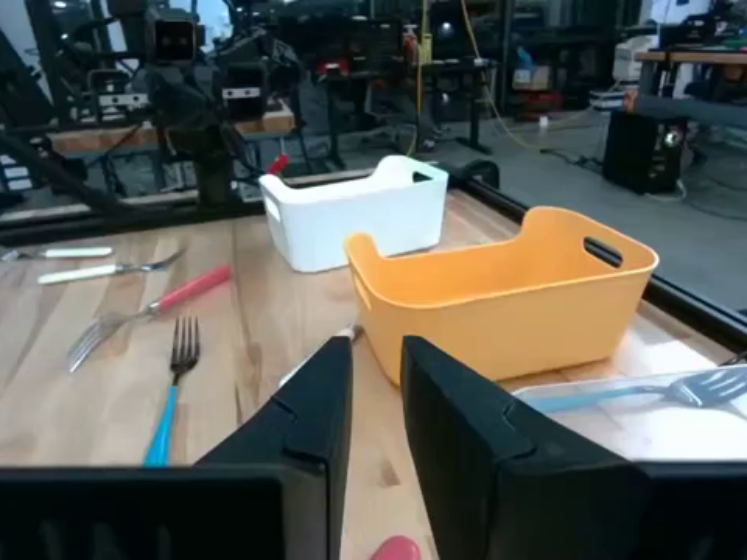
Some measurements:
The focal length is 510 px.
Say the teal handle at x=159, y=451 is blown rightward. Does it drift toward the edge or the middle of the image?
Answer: the middle
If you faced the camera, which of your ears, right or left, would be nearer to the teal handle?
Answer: right
